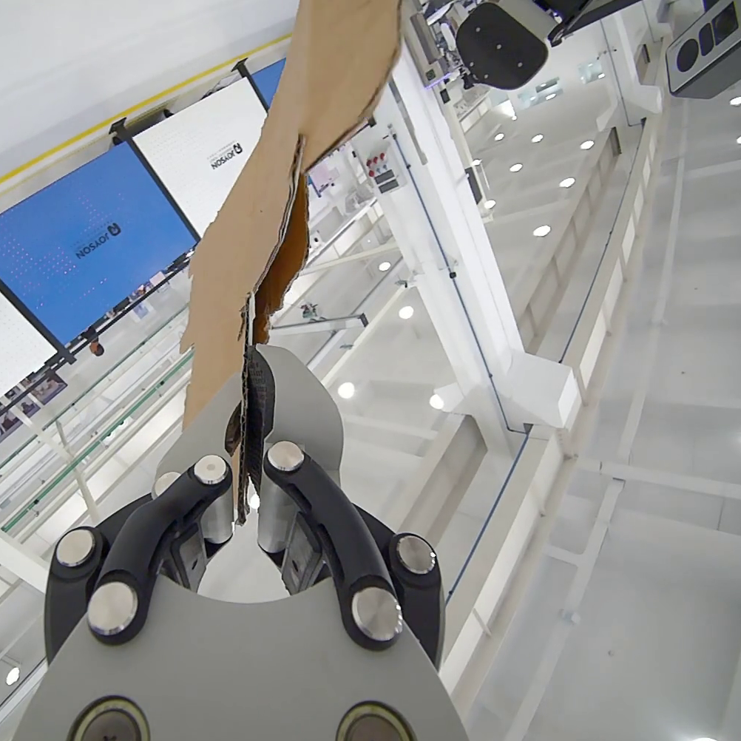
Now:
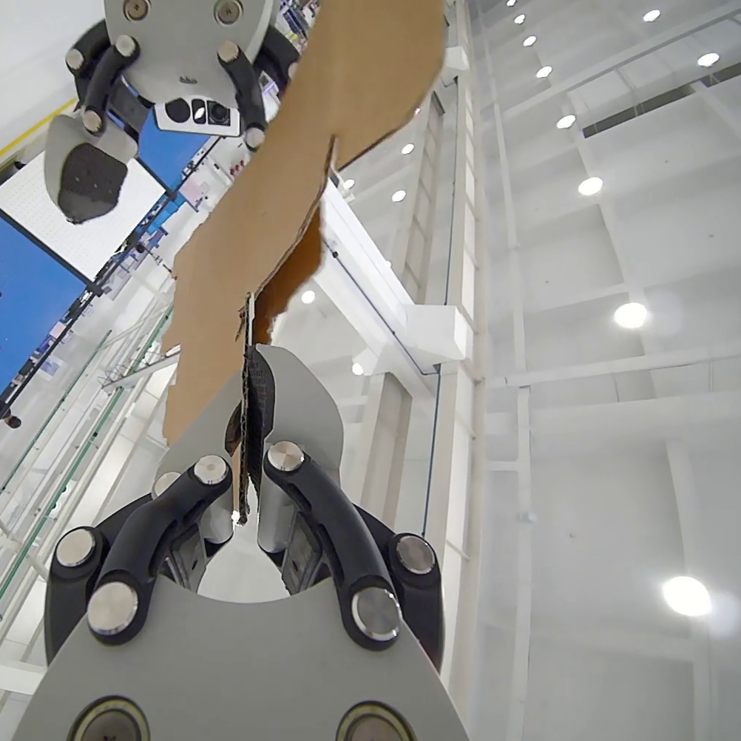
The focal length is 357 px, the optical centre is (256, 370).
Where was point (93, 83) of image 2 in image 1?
moved
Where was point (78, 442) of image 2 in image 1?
[145, 385]
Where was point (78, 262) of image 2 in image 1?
[195, 219]
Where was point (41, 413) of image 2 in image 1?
[121, 349]
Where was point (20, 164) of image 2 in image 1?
[168, 113]
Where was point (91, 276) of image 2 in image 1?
[201, 235]
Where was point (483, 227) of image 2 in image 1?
[625, 290]
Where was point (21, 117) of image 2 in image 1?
[181, 68]
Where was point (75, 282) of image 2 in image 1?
[187, 238]
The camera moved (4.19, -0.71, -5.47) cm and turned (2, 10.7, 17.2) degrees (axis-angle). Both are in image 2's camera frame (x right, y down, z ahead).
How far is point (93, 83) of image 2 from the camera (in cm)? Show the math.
Same point in image 1: it moved, so can't triangulate
Estimated depth ≈ 17.1 cm
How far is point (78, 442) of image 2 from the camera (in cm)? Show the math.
Same point in image 1: (145, 385)
Lens distortion: small
Without the rotation = (145, 385) rotated by (-2, -10.7, -17.2) degrees = (79, 444)
Disparity in y = 444 - 442 = 2 px, too small to triangulate
Estimated depth ≈ 477.0 cm
